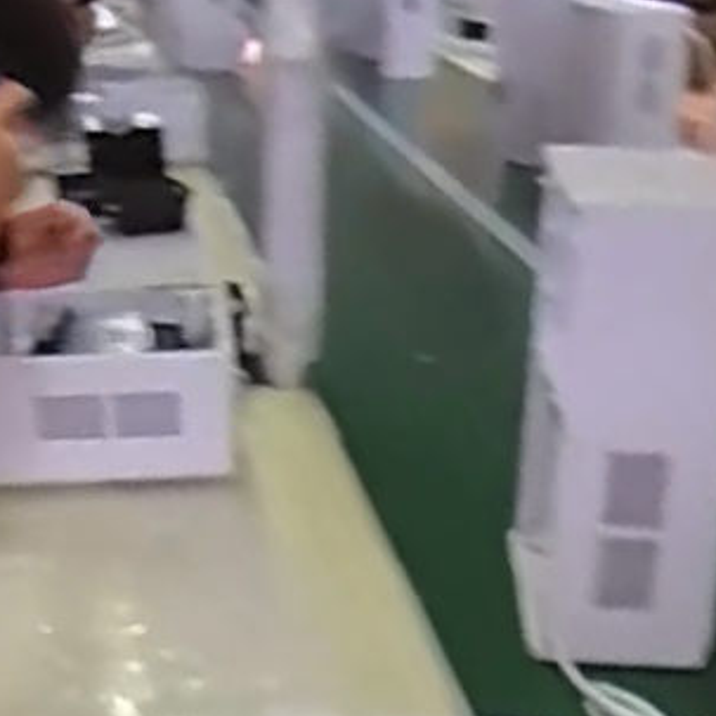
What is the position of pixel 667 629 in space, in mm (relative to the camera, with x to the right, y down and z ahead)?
(244, 214, 1093)

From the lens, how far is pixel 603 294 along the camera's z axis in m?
1.100

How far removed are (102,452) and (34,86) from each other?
1.161 feet

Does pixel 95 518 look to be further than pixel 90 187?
No

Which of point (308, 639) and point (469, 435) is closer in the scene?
point (308, 639)

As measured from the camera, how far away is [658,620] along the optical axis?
3.556 feet

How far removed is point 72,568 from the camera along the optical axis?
1196mm

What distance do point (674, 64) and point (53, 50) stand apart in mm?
1828

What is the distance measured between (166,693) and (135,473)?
36.4 cm

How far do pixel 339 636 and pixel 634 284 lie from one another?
378mm

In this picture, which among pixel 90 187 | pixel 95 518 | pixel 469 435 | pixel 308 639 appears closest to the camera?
pixel 308 639

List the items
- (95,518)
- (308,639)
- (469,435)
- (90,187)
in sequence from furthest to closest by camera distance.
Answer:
(90,187) > (469,435) > (95,518) > (308,639)

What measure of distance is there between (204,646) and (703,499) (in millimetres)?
406

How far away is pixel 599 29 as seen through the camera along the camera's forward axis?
2.784 m

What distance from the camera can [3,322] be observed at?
137.8cm

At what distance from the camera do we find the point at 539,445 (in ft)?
4.004

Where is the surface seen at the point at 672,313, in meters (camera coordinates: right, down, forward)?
(0.234, -0.034, 1.024)

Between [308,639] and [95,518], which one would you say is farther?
[95,518]

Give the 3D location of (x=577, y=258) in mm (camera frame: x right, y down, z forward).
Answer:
(179, -81, 1115)

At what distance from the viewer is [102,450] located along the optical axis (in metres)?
1.315

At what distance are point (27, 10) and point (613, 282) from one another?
514mm

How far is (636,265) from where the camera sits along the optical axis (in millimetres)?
1060

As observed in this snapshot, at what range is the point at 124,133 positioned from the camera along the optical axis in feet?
7.988
